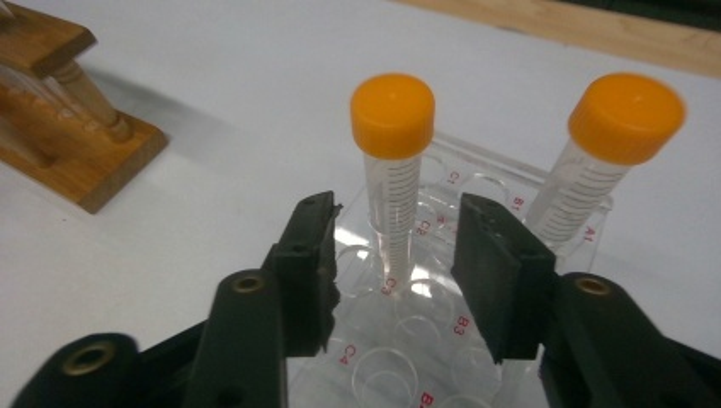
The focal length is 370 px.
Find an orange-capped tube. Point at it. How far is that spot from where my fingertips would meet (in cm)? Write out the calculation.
Where the fingertips would meet: at (389, 225), depth ~ 11.2 cm
Orange-capped tube: at (630, 114), depth ~ 8.1 cm
Forward = object depth - fingertip depth = 8.1 - 11.2 = -3.1 cm
Right of the fingertips ~ 5.1 cm
Down from the fingertips ~ -2.6 cm
Distance = sqrt(forward**2 + right**2 + down**2) = sqrt((-3.1)**2 + 5.1**2 + (-2.6)**2) = 6.5 cm
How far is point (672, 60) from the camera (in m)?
0.296
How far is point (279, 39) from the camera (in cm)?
31.8
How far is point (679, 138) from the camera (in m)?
0.228
